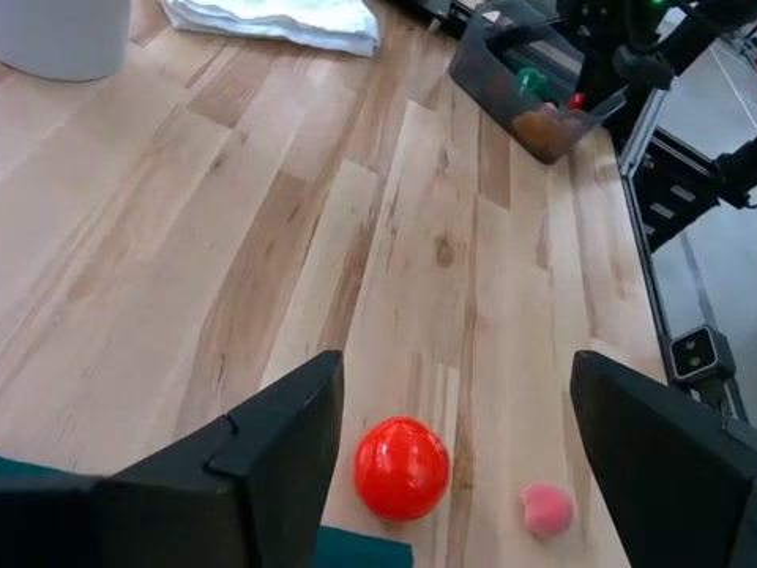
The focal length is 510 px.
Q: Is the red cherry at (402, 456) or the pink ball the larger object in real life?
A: red cherry
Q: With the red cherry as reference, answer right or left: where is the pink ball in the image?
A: right
